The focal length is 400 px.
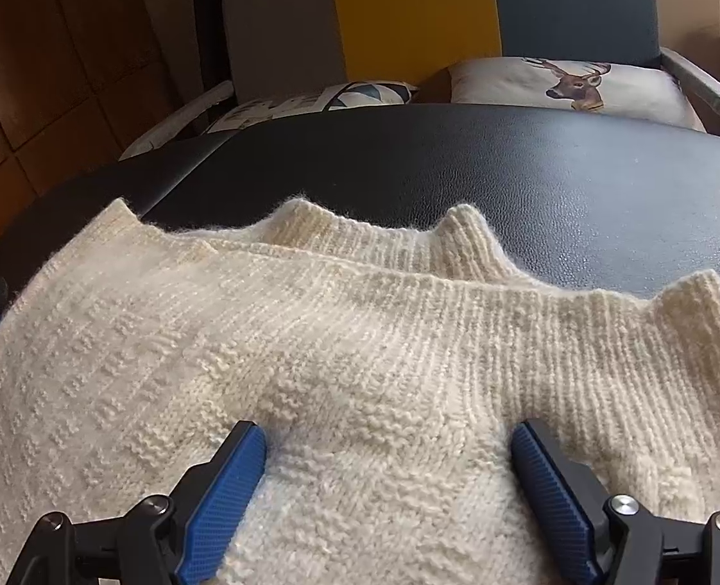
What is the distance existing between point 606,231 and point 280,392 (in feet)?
0.656

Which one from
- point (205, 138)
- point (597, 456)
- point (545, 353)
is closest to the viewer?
point (597, 456)

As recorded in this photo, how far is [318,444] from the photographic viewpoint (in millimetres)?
111

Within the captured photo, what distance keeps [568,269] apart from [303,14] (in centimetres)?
99.3

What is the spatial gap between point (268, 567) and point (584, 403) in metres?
0.103

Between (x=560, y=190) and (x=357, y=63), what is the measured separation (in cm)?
81.8

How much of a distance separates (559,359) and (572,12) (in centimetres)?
88.9

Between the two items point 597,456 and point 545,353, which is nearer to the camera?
point 597,456

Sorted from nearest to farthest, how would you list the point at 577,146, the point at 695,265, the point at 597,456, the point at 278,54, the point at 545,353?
the point at 597,456, the point at 545,353, the point at 695,265, the point at 577,146, the point at 278,54

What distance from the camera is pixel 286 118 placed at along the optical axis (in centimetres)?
48.6

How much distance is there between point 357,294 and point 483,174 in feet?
0.549

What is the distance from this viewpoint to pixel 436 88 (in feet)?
2.710

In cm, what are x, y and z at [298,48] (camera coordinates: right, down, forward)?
(-17.3, -64.6, 89.4)

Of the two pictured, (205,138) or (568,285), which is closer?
(568,285)

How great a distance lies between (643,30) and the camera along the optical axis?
0.553m

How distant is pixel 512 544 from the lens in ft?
0.255

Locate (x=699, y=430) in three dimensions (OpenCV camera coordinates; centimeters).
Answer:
(10.7, 4.2, 8.5)

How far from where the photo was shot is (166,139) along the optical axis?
861mm

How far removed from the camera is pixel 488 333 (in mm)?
136

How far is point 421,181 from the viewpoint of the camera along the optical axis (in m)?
0.280

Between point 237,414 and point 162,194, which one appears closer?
point 237,414

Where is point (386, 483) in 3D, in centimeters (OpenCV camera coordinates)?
(0.7, 5.1, 9.7)

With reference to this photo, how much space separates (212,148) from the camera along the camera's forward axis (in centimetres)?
48.0
